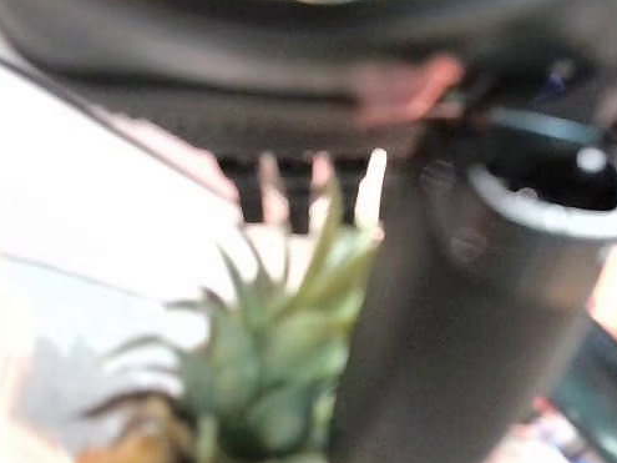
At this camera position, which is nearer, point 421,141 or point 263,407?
point 421,141

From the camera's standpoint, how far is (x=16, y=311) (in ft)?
0.866

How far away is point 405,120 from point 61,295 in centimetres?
33.7

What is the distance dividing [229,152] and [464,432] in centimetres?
6.9

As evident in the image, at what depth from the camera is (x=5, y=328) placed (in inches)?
9.74

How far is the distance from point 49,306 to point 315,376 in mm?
269

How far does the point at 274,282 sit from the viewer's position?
0.123 metres

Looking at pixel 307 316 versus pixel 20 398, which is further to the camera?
pixel 20 398

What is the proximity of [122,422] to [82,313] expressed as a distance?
0.221 m

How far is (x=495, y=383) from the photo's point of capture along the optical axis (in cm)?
6.1

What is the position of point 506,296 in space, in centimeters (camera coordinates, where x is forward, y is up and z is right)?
(5.3, -0.9, 2.9)

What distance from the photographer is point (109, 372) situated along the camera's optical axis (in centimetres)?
28.0

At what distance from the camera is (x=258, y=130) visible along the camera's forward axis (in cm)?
6.5

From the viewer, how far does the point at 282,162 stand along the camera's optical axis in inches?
3.89

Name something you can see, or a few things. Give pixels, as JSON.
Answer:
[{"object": "crown", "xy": [276, 368]}]

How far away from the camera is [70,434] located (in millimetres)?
219

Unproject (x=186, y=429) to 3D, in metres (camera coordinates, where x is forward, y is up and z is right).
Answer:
(0.113, -0.062, -0.038)
